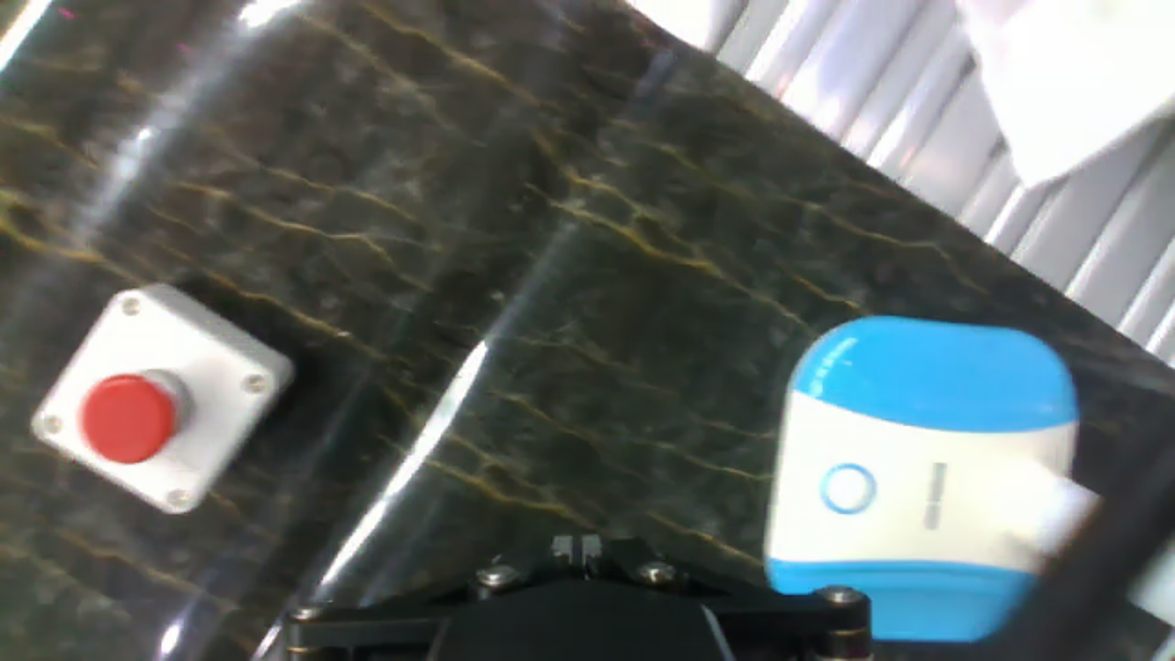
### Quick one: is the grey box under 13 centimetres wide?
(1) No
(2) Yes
2

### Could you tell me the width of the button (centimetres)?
2.7 centimetres

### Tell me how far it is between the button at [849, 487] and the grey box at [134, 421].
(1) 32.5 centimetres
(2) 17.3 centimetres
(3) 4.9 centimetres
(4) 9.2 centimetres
1

